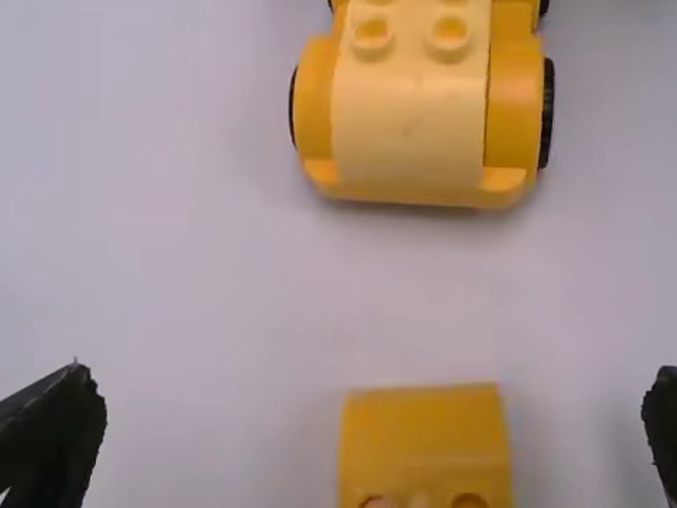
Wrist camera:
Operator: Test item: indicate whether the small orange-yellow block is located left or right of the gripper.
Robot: right
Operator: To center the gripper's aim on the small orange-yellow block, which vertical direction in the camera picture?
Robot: down
